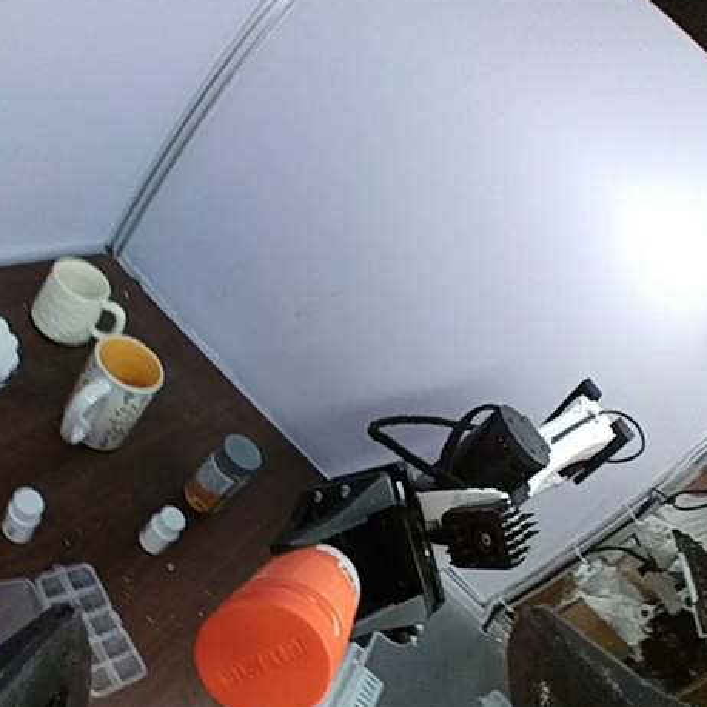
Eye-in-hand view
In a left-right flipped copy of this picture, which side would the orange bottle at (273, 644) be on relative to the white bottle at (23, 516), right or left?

Left

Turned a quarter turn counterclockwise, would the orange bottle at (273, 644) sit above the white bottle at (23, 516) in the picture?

Yes

